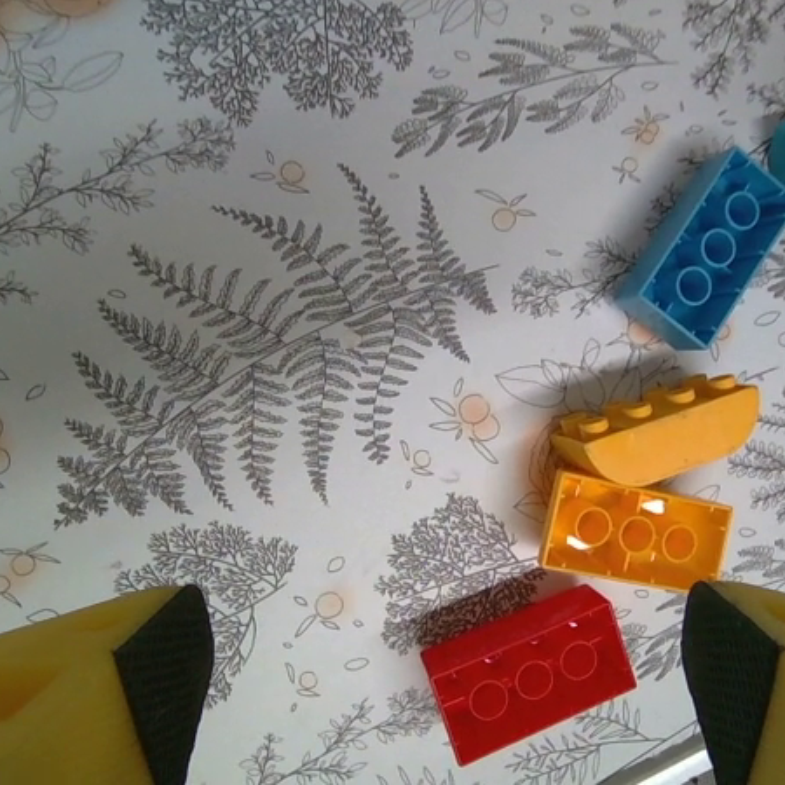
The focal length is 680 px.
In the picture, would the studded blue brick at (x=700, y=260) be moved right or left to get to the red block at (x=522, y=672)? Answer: left
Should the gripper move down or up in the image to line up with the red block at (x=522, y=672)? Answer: down
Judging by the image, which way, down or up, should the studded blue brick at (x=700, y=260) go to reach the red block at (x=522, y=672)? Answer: down
